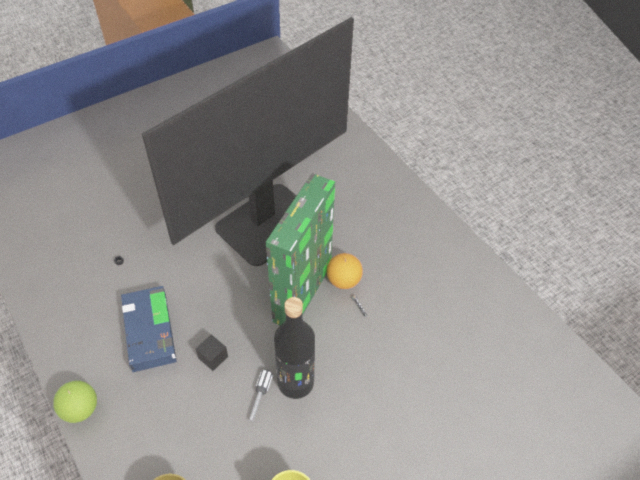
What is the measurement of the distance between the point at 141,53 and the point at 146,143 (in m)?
0.798

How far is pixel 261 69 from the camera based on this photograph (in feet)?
4.104

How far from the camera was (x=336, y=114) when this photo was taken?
1527 millimetres

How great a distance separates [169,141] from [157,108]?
0.726m

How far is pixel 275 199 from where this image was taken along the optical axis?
1.654 metres

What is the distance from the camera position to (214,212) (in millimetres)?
1421

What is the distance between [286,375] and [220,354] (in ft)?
0.563

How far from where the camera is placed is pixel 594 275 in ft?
7.854

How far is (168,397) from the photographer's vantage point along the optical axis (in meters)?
1.342

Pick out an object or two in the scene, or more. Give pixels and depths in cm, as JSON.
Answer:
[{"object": "screwdriver", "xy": [261, 389], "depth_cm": 133.0}, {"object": "block", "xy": [212, 352], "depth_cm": 135.5}]

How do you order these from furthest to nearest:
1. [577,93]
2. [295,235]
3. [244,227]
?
[577,93] → [244,227] → [295,235]

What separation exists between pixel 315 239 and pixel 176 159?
0.314m

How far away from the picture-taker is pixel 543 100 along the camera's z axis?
2969 mm

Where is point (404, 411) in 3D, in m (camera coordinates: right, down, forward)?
(0.170, 0.346, 1.332)

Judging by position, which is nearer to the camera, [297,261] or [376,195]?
[297,261]

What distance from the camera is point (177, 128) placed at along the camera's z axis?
1185mm

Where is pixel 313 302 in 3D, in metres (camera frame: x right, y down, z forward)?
(-0.015, 0.140, 1.484)

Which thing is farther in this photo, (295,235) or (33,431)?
(33,431)
